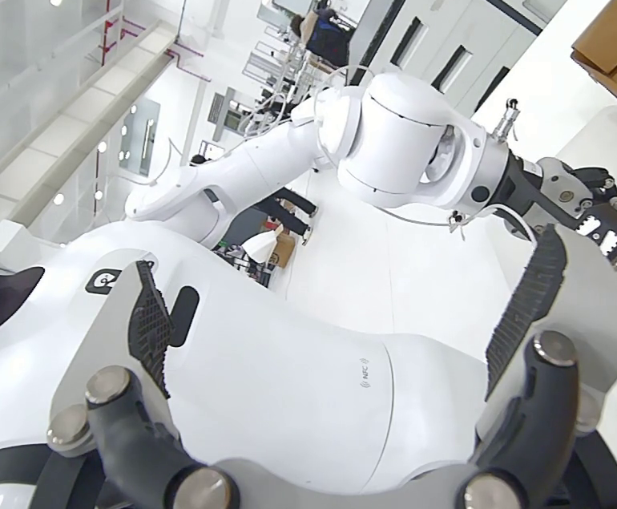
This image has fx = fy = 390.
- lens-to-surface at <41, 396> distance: 34 cm
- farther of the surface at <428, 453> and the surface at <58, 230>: The surface at <58, 230>
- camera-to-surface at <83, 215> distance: 578 cm
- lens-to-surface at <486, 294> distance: 159 cm
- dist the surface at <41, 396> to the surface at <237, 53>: 540 cm
